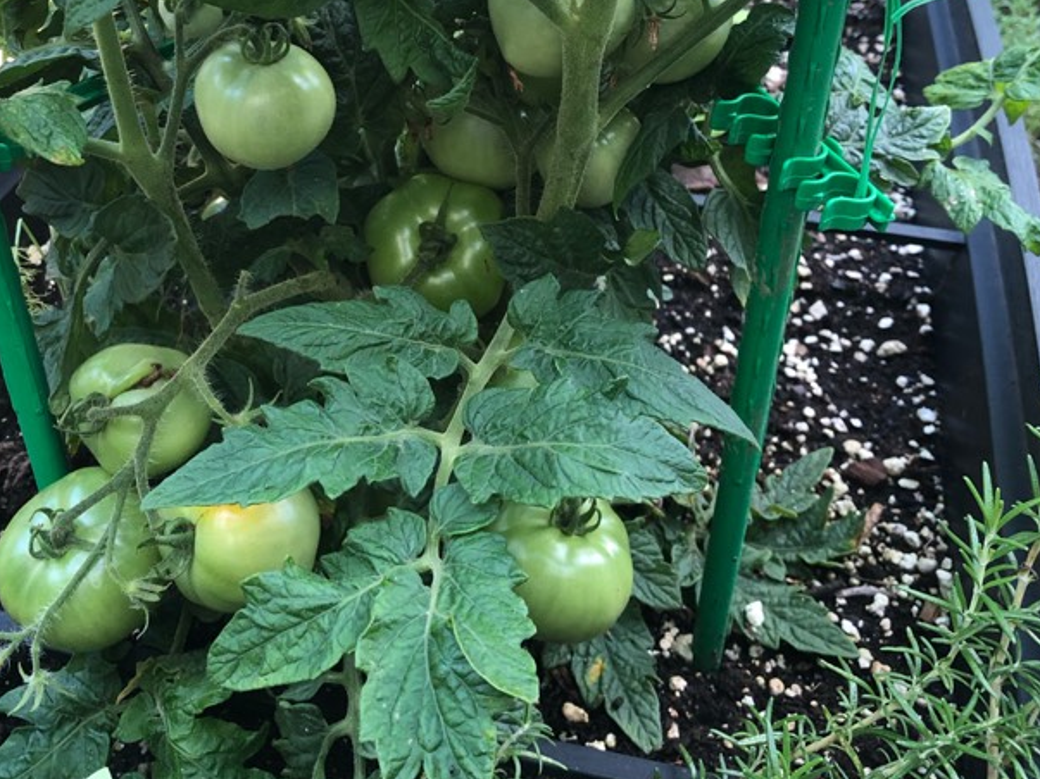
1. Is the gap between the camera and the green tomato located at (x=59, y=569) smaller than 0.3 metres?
No.
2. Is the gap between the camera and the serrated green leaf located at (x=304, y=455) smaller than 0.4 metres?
No.
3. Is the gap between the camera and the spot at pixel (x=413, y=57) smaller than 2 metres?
Yes.
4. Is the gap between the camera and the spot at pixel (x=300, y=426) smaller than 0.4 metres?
No.
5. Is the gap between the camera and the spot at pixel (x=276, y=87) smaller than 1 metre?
Yes.
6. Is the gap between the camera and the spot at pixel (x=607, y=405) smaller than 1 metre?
Yes.
